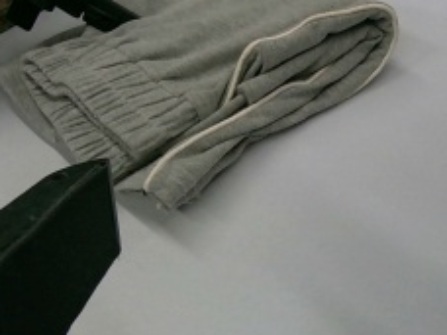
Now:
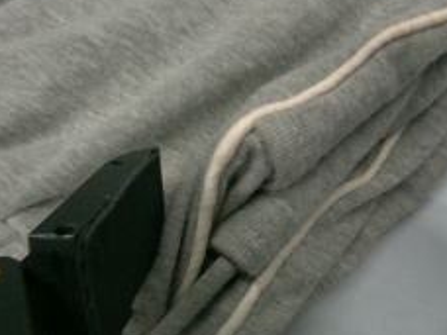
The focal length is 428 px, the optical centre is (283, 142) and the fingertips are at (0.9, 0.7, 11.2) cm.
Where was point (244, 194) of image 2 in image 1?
[252, 72]
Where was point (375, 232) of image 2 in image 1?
[309, 110]
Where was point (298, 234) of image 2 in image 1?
[272, 93]
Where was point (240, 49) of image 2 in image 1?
[262, 31]
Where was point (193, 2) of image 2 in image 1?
[247, 16]
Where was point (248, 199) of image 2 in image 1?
[253, 75]
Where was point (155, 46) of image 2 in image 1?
[229, 30]
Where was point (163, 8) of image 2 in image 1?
[234, 17]
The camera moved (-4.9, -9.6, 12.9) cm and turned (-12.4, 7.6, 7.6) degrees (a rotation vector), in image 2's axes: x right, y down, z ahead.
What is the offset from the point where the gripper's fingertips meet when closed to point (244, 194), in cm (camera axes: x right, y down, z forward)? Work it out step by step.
Match in image 1: (252, 72)
Lens distortion: small
With the camera's turn undone = (252, 72) rotated by (12.4, -7.6, -7.6) degrees = (174, -21)
Shift in y = -21 - 194 = -215 px
Pixels from centre = -21 - 142 = -163 px
Depth = (focal length * move down - pixels from centre * move ahead) / shift = (428 * (-9.6) - (-163) * 12.9) / (-215) = (-4108.8 - (-2102.7)) / (-215) = -2006.1 / (-215) = 9.3 cm
Right of the camera = (x - centre x) * depth / focal length = (244 - 283) * 9.3 / 428 = -0.8 cm
Down from the camera = (y - centre y) * depth / focal length = (194 - 142) * 9.3 / 428 = 1.1 cm
From the fingertips = (right, down, depth) - fingertips = (-0.8, 1.1, 9.3) - (0.9, 0.7, 11.2) = (-1.7, 0.4, -1.9) cm
Is that point where the fingertips would close? yes
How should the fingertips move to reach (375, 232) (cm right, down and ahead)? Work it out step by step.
Match in image 1: (309, 110)
Lens distortion: small
With the camera's turn undone = (309, 110) rotated by (12.4, -7.6, -7.6) degrees = (241, 14)
Shift in y = 14 - 232 = -218 px
Pixels from centre = 14 - 142 = -128 px
Depth = (focal length * move down - pixels from centre * move ahead) / shift = (428 * (-9.6) - (-128) * 12.9) / (-218) = (-4108.8 - (-1651.2)) / (-218) = -2457.6 / (-218) = 11.3 cm
Right of the camera = (x - centre x) * depth / focal length = (375 - 283) * 11.3 / 428 = 2.4 cm
Down from the camera = (y - centre y) * depth / focal length = (232 - 142) * 11.3 / 428 = 2.4 cm
From the fingertips = (right, down, depth) - fingertips = (2.4, 2.4, 11.3) - (0.9, 0.7, 11.2) = (1.5, 1.7, 0.1) cm
Is that point where the fingertips would close? maybe
